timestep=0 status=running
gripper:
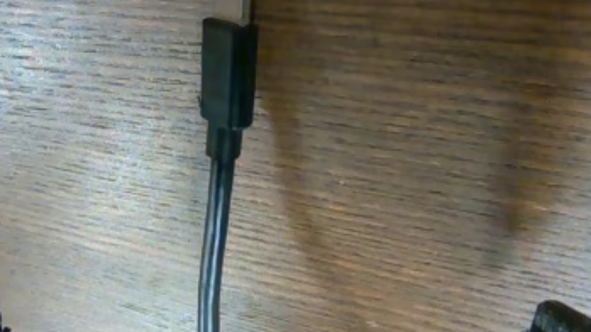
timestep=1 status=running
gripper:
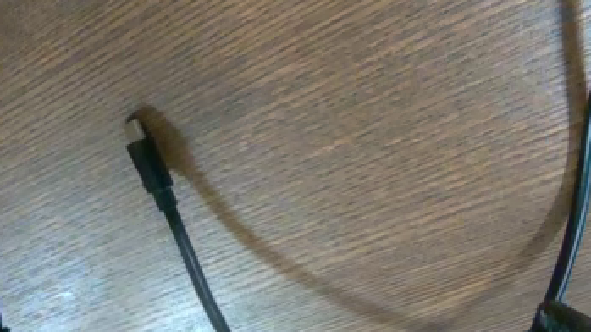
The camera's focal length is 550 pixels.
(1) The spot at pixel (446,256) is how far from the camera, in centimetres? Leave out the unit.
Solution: 19.1
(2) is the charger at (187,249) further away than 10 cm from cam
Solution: yes
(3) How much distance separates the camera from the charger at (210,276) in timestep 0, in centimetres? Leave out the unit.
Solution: 11.4
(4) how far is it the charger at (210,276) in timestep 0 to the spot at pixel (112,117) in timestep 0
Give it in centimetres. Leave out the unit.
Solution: 4.1
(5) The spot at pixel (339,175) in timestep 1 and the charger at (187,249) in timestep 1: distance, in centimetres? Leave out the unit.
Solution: 5.7
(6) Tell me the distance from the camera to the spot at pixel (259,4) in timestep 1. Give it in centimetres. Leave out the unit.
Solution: 15.8
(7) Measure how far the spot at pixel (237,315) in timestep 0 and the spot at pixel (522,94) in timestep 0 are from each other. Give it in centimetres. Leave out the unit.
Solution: 9.3
